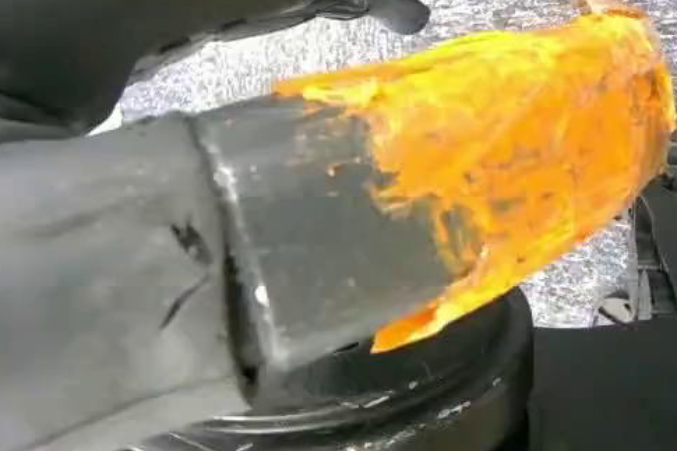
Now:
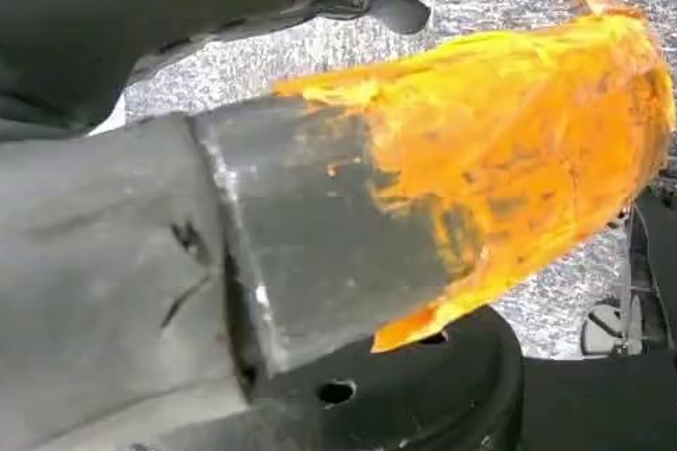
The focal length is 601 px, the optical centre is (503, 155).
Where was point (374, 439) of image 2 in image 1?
[384, 382]
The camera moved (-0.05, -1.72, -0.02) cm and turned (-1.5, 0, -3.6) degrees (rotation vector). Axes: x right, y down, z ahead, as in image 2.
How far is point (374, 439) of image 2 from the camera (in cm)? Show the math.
In image 1: (384, 382)
Lens distortion: small
With the camera's turn undone = (384, 382) rotated by (1.5, 0, 3.6) degrees = (372, 356)
Disparity in y = 356 - 439 = -83 px
Pixels from centre = 356 - 155 = 201 px
Depth = (focal length × move down - pixels from centre × move ahead) / disparity = (601 × (-1.72) - 201 × (-0.02)) / (-83) = (-1033.72 - (-4.02)) / (-83) = -1029.7 / (-83) = 12.4 cm
